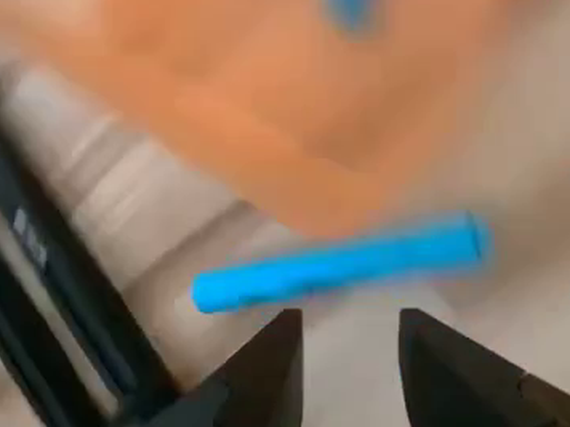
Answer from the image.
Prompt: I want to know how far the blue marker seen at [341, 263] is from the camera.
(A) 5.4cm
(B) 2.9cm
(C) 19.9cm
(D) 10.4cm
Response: (C) 19.9cm

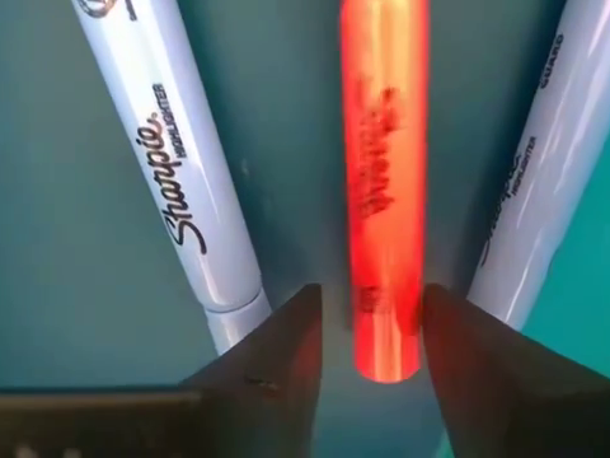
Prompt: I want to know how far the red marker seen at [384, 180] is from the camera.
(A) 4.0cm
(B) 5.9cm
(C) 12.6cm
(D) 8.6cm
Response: (D) 8.6cm

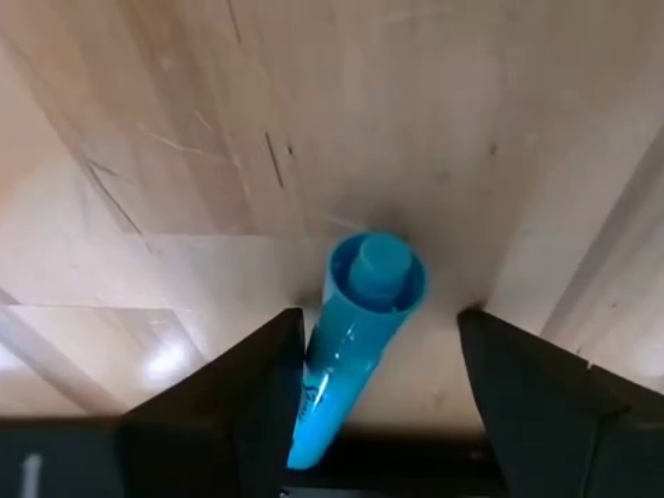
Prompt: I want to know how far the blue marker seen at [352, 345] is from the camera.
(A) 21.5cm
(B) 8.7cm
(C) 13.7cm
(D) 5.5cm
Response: (B) 8.7cm

